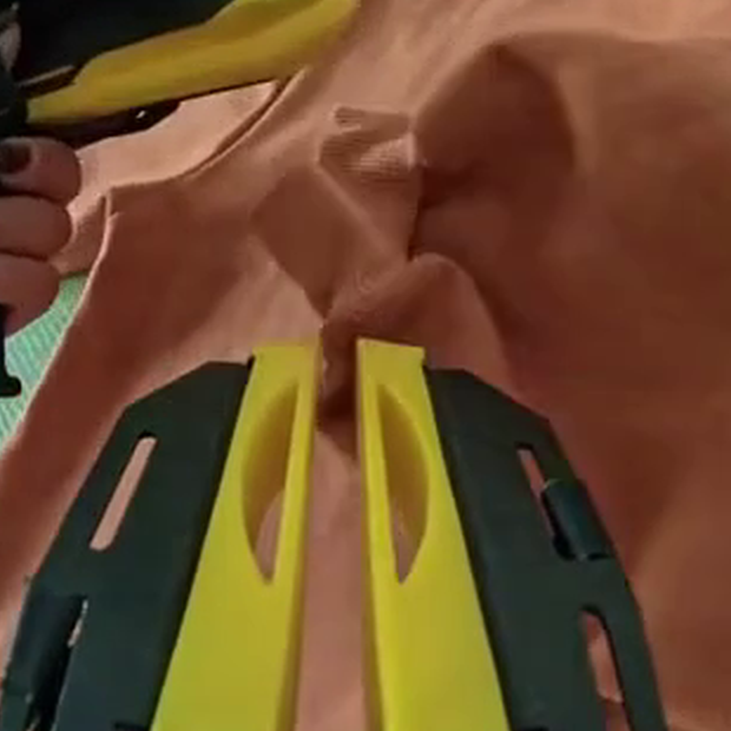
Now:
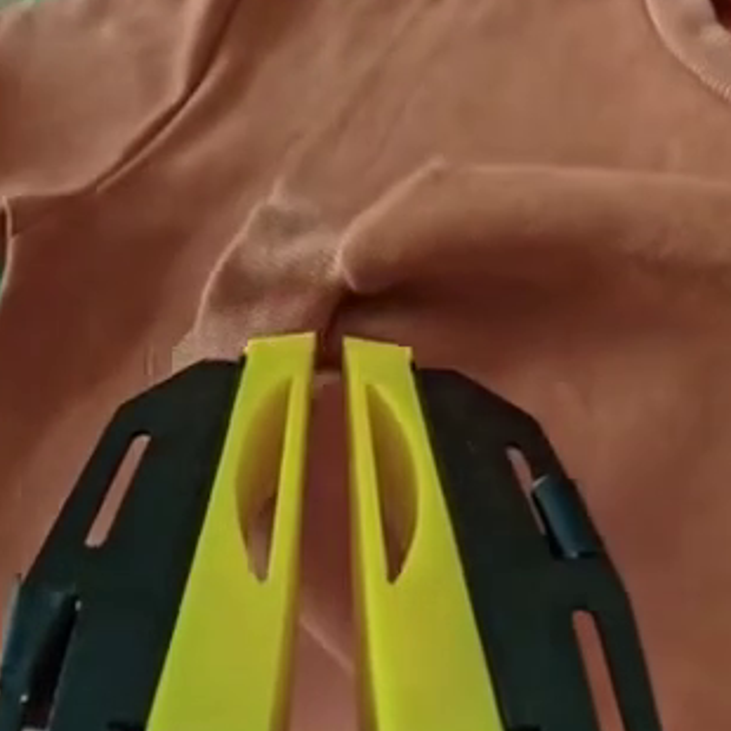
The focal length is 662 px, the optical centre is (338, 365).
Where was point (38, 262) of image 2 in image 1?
[133, 237]
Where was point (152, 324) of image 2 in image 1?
[235, 281]
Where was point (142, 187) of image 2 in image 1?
[233, 172]
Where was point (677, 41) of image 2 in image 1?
out of view
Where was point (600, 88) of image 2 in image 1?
[637, 19]
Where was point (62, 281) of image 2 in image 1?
[154, 253]
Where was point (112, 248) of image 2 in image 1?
[201, 223]
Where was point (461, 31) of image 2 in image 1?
[510, 8]
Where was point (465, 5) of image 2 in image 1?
out of view
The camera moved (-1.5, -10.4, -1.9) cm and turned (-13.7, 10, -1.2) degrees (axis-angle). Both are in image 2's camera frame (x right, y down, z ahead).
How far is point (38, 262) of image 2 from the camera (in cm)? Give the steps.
Same point in image 1: (133, 237)
Lens distortion: too large to triangulate
Depth by eye ≈ 33.0 cm
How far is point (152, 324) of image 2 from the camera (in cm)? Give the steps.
Same point in image 1: (235, 281)
Lens distortion: small
Corrected for the turn = (235, 281) rotated by (13.7, -10, 1.2) degrees = (104, 100)
Disparity in y = 100 − 324 = -224 px
Pixels from centre = 100 − 365 = -265 px
Depth = (focal length × move down − pixels from centre × move ahead) / disparity = (662 × (-10.4) − (-265) × (-1.9)) / (-224) = (-6884.8 − 503.5) / (-224) = -7388.3 / (-224) = 33.0 cm
